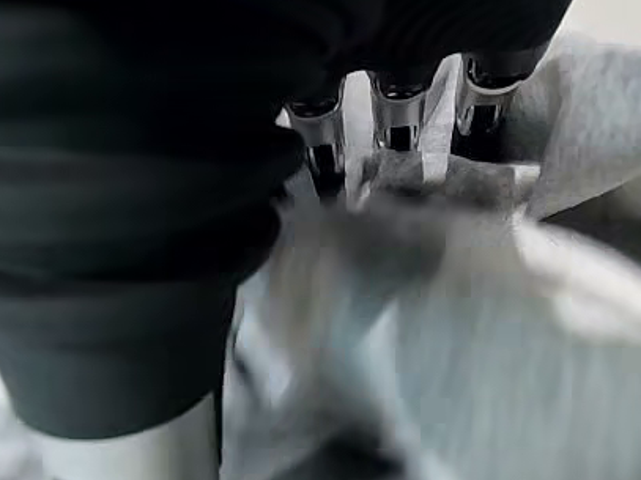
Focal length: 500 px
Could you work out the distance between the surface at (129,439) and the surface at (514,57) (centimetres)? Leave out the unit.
10.1
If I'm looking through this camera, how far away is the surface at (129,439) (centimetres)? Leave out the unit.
7.3
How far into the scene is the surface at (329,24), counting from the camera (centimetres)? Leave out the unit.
6.5
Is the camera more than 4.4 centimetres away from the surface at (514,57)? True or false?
true
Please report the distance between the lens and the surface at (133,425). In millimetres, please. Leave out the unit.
72
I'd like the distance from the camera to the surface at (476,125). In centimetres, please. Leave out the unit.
13.2
